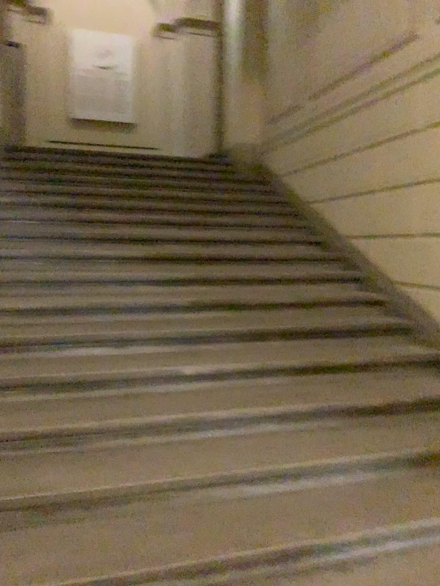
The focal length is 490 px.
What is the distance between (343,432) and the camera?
2.38 m

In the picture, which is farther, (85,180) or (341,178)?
(85,180)

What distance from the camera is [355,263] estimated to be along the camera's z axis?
13.1 ft

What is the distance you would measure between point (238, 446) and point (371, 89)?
307 centimetres

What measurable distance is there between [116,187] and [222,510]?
11.6 feet

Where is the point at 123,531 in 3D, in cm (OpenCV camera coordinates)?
(-36, 88, 179)

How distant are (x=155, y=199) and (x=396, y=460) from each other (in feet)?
10.5

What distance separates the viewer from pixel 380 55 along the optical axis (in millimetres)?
3777

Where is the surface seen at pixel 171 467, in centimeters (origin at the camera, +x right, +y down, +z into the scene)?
(-20, 72, 201)

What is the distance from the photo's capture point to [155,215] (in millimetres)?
4316

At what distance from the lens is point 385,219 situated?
3.72 metres

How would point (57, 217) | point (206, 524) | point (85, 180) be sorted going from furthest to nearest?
point (85, 180), point (57, 217), point (206, 524)

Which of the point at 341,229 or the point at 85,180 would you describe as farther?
the point at 85,180

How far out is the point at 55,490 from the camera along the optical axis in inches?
73.3

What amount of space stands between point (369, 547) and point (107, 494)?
103cm

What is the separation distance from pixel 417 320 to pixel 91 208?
282 centimetres

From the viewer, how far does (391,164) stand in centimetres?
362

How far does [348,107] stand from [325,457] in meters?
3.12

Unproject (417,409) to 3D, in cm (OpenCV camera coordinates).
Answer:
(104, 63, 261)

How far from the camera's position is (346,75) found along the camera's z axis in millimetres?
4242

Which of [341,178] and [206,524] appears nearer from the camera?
[206,524]

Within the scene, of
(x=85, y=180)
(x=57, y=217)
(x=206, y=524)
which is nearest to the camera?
(x=206, y=524)

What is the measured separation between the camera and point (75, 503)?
75.3 inches
